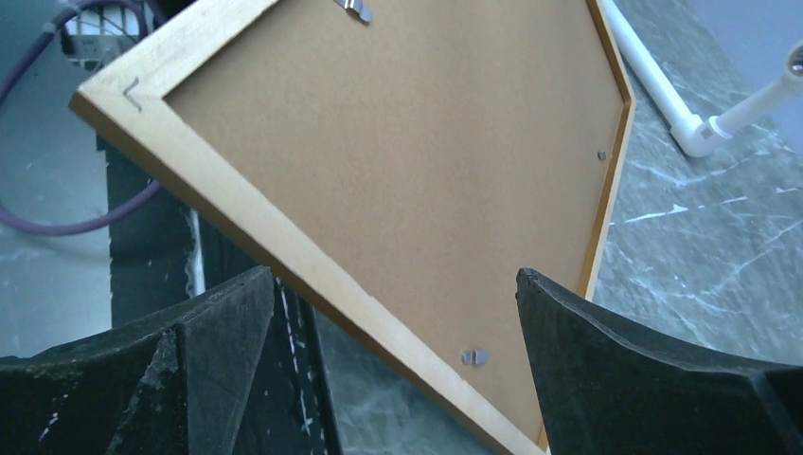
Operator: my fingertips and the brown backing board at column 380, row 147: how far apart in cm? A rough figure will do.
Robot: 8
